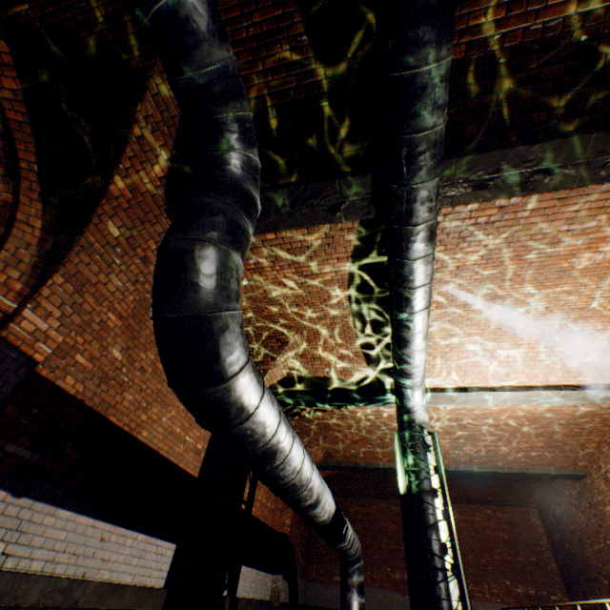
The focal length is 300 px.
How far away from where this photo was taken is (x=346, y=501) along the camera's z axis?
14102mm

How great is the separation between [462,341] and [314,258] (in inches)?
137

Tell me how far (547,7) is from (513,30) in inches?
10.5

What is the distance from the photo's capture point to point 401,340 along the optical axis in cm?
515

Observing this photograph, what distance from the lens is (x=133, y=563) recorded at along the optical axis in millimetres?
4375

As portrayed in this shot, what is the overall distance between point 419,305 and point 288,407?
494 cm

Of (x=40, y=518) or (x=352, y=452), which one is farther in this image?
(x=352, y=452)

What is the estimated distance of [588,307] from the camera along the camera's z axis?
5098mm

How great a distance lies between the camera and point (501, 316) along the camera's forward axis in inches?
215

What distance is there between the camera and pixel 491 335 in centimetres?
575

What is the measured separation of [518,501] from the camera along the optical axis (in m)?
12.4

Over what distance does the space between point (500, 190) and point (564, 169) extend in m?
0.59

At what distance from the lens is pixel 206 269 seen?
6.75 ft

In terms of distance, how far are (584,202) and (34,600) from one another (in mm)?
7403

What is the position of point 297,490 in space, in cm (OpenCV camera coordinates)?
(-9, 224, 369)

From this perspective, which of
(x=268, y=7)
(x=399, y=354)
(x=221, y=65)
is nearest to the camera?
(x=221, y=65)

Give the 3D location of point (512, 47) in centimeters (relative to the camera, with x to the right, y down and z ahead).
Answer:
(191, -237, 281)

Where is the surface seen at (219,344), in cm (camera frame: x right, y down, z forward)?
(-58, 27, 207)

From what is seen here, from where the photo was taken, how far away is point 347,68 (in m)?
3.07

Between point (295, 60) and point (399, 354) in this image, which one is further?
point (399, 354)

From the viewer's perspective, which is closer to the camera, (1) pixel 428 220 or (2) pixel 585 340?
(1) pixel 428 220

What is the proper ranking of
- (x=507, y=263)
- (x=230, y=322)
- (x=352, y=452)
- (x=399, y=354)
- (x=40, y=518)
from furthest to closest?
(x=352, y=452)
(x=399, y=354)
(x=507, y=263)
(x=40, y=518)
(x=230, y=322)

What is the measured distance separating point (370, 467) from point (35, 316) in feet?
34.3
